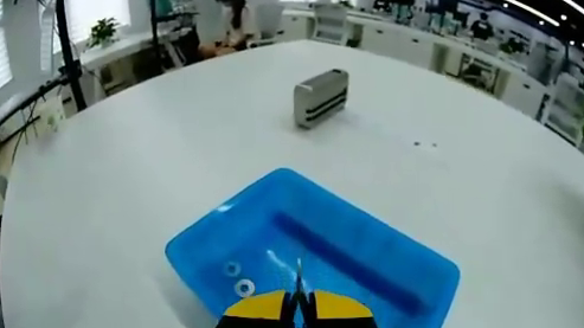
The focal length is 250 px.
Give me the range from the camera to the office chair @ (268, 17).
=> Somewhere near 1.976m.
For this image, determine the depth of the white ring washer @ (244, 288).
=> 0.178m.
